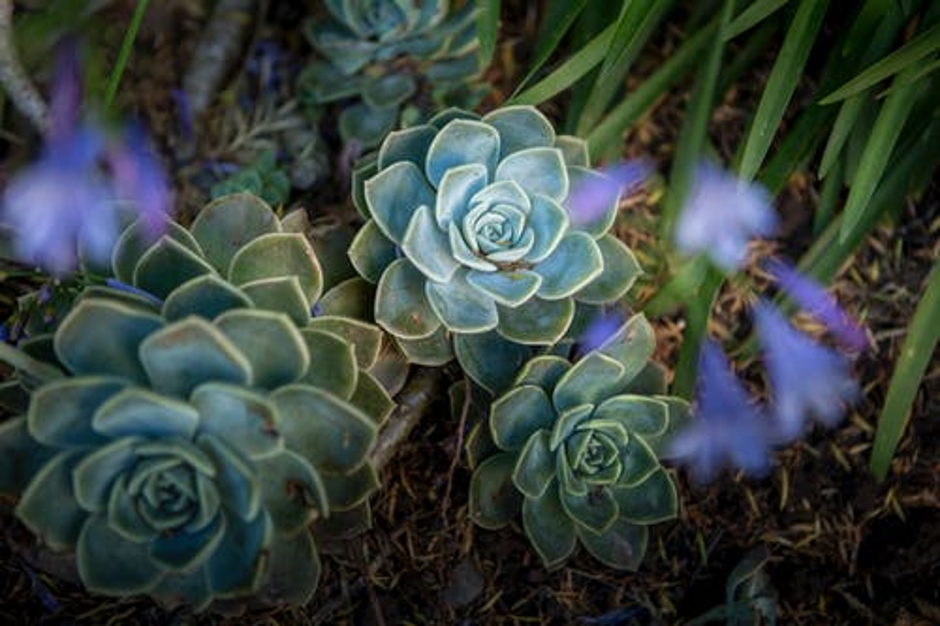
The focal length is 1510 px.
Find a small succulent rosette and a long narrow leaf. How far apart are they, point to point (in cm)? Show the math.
Small succulent rosette: at (485, 234), depth ≈ 69.3 cm
Long narrow leaf: at (878, 151), depth ≈ 74.9 cm
Offset across the image ≈ 20.1 cm
Depth offset = 74.9 − 69.3 = 5.6 cm
Distance = √(offset across the image² + depth offset²) = √(20.1² + 5.6²) = 20.9 cm
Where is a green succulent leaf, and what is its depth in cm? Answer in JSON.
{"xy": [192, 358], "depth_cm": 61.2}
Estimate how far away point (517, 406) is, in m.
0.697
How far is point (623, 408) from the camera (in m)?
0.707
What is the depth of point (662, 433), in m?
0.713
